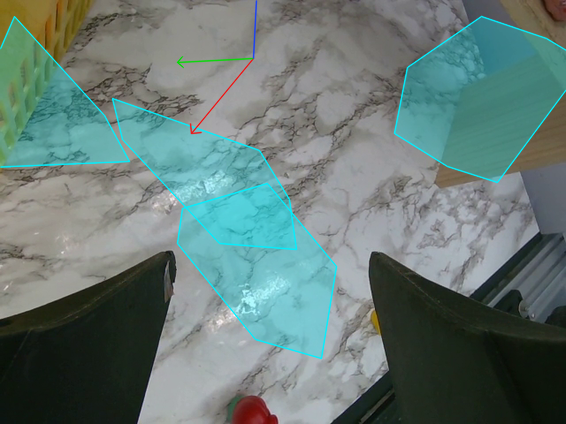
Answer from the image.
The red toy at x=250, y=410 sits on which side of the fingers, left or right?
left
